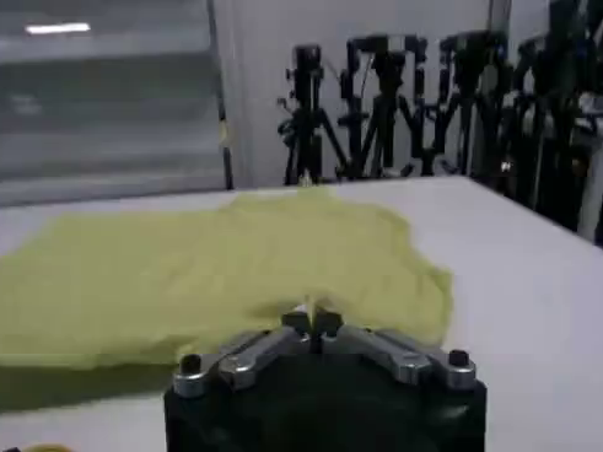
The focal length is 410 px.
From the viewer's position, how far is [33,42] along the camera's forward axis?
138.8 cm

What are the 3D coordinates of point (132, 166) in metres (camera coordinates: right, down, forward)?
(-0.622, -0.218, 1.494)

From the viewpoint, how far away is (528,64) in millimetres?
1383

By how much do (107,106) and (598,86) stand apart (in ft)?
5.797

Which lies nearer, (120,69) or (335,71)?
(120,69)

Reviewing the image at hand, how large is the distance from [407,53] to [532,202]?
64.0 cm

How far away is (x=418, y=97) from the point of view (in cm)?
141.5

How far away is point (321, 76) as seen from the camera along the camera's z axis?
1165mm

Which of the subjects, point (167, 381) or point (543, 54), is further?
point (543, 54)

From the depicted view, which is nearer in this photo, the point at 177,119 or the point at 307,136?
the point at 307,136

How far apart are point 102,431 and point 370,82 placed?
4.328 ft

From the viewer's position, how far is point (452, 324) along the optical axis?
0.366m

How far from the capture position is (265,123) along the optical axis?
5.582ft

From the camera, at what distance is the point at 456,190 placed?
2.551ft

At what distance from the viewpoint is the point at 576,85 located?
1.237m

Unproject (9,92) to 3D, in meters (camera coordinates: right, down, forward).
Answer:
(-1.004, -0.457, 1.393)

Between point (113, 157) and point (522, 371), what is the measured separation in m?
1.502

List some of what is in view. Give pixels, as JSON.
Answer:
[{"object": "T-shirt", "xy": [187, 276]}]
